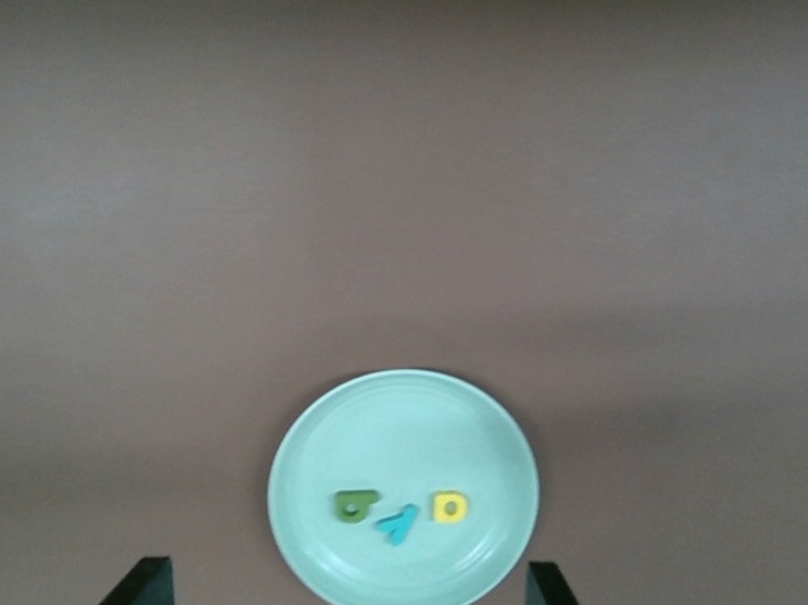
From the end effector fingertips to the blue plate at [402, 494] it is 12.0 inches.
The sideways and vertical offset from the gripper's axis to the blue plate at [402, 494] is 0.8 inches right and 3.2 inches down.
